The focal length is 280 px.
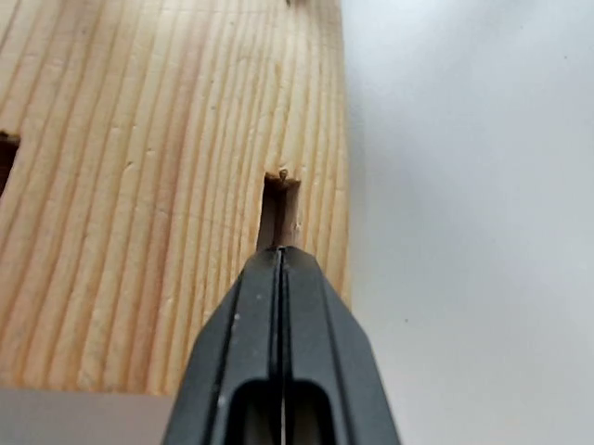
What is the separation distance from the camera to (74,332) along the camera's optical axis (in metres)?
0.08

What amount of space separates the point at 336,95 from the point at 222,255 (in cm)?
8.6

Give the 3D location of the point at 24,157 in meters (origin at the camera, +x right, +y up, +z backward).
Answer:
(-0.084, 0.026, -0.089)

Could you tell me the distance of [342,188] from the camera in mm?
113

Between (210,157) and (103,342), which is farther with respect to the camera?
(210,157)

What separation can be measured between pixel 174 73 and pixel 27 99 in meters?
0.05

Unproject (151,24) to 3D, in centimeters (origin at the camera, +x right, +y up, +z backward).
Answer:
(-5.4, 8.5, -11.1)

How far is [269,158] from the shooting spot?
0.359 ft

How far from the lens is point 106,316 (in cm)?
8.3

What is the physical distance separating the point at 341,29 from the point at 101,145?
0.12 metres

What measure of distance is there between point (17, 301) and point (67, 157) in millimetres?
47

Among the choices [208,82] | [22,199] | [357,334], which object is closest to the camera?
[357,334]

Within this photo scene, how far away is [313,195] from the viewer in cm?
11.0

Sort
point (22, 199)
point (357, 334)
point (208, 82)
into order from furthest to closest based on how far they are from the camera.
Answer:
point (208, 82), point (22, 199), point (357, 334)

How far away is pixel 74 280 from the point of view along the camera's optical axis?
0.09 m

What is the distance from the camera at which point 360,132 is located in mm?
132

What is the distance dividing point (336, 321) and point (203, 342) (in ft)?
0.10

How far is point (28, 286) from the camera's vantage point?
8.1cm

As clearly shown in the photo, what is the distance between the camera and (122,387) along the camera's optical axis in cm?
7.9

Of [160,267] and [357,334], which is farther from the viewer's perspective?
[160,267]

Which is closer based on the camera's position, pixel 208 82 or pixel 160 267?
pixel 160 267

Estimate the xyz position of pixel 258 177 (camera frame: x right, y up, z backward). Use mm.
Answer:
(-12, 23, -107)
